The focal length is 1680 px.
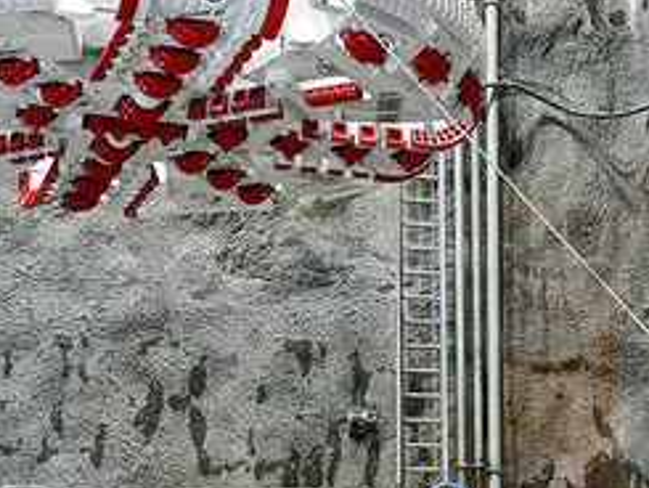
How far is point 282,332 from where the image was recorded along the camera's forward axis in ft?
51.9

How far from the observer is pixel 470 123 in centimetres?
1023

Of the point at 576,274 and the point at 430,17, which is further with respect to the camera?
the point at 576,274

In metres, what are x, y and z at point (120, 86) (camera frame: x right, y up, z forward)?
(-1.09, 0.84, 8.99)

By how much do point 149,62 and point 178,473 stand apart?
736 centimetres

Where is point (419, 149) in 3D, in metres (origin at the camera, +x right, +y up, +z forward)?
(0.59, 0.58, 10.36)

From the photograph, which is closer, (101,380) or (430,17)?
(430,17)

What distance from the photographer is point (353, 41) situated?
8.69 m

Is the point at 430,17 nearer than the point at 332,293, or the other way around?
the point at 430,17

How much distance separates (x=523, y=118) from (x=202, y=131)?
7.48 m

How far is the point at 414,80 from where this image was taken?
8.87 metres

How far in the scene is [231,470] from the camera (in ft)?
50.6

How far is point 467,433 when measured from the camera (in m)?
16.2

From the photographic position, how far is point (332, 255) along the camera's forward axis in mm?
16111

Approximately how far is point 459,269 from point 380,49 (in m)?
7.66

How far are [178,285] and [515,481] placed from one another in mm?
3806

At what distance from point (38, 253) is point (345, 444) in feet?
11.1

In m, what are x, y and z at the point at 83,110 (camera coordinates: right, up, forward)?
(-1.35, 0.75, 9.44)

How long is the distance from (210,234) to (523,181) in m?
3.20

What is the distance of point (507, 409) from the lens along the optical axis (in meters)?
16.4

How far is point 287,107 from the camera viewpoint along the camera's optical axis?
9.56m
